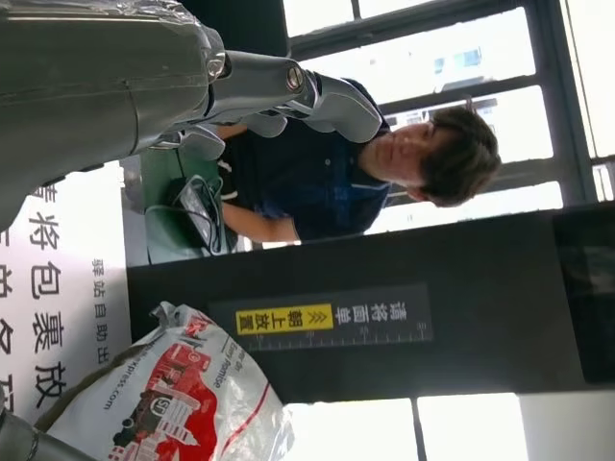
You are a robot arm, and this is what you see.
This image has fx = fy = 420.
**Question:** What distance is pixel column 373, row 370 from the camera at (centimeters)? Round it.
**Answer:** Approx. 36cm

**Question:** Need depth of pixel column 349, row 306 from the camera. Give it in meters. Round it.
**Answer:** Approx. 0.37m

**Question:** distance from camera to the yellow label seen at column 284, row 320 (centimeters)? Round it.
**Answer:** Approx. 38cm

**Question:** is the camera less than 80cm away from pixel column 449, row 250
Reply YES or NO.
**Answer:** YES

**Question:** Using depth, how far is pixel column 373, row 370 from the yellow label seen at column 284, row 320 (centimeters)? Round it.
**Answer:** Approx. 9cm

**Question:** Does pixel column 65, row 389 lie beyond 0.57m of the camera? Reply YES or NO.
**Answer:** NO

